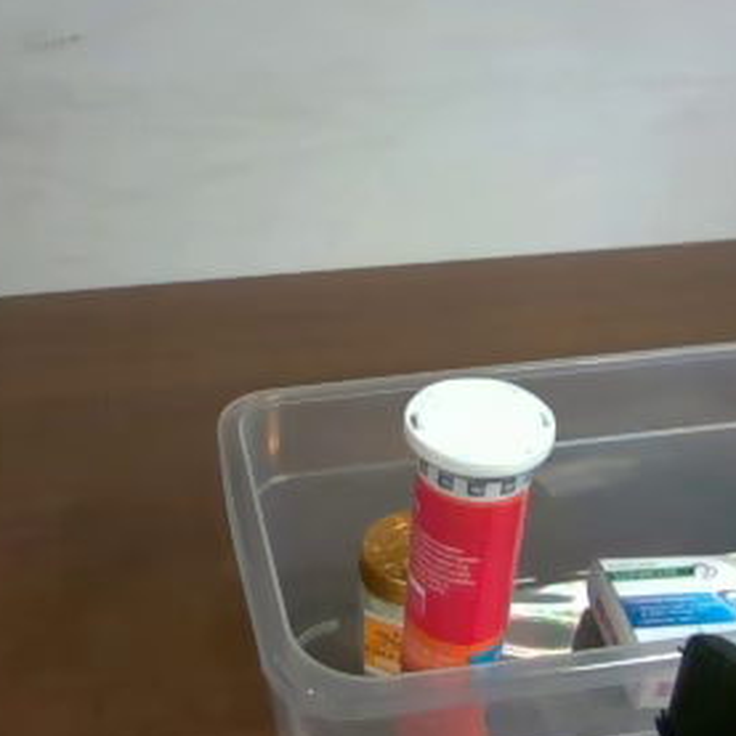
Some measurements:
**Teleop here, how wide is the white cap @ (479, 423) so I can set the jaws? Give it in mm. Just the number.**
34

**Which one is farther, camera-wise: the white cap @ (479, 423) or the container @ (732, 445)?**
container

